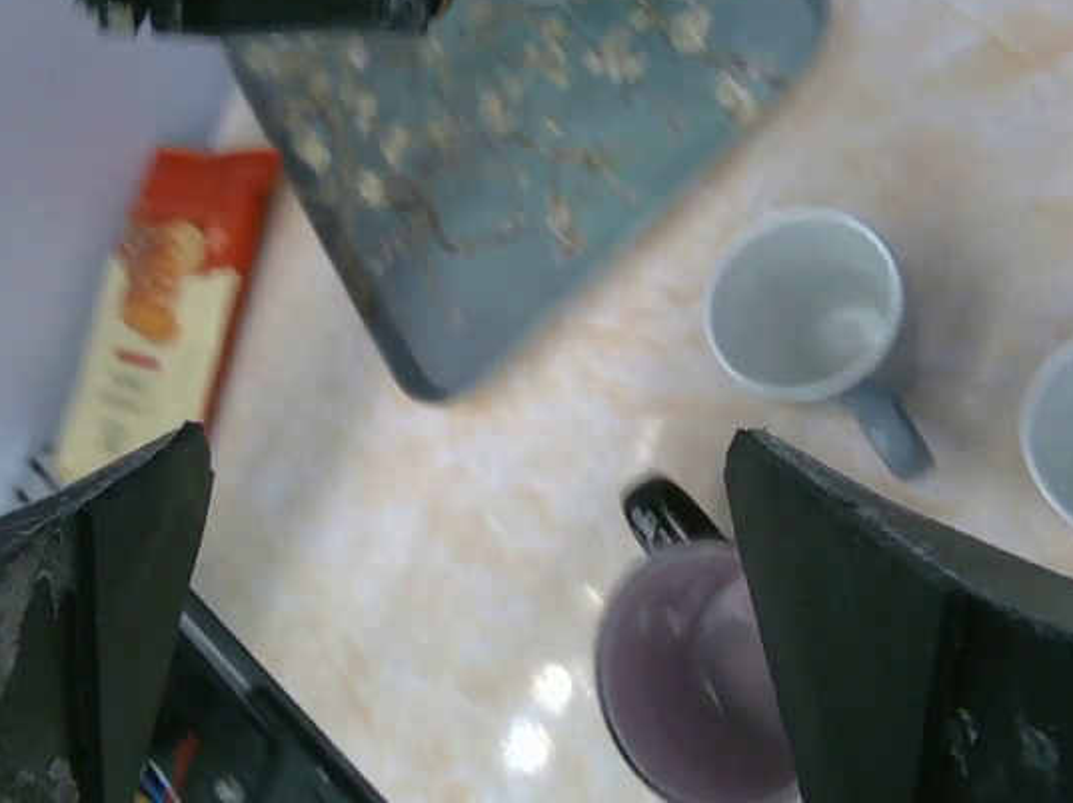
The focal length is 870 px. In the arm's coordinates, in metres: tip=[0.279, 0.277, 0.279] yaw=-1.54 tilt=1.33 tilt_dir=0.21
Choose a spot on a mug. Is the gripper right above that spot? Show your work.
Mug: pixel (806, 292)
Spot straight below the gripper: (865, 589)
Offset right in the image ≈ 0.009 m (measured in the arm's xy plane; from this camera angle, the point appears left of the landing spot)
Offset up in the image ≈ 0.108 m
Image right, in the arm's axes = (cos(yaw), sin(yaw)) = (cos(-1.54), sin(-1.54)) = (0.031, -1.000)
Image up, in the arm's axes = (-sin(yaw), cos(yaw)) = (1.000, 0.031)
Move = offset right × image right + offset up × image up = 0.009 × (0.031, -1.000) + 0.108 × (1.000, 0.031) = (0.108, -0.006) m
Target = tip + move = (0.279, 0.277) + (0.108, -0.006) = (0.387, 0.271) m
Length of the move = √(0.108² + (-0.006)²) = 0.108 m
Lined up (within 0.02 m)? 0.108 ≥ 0.02, so no
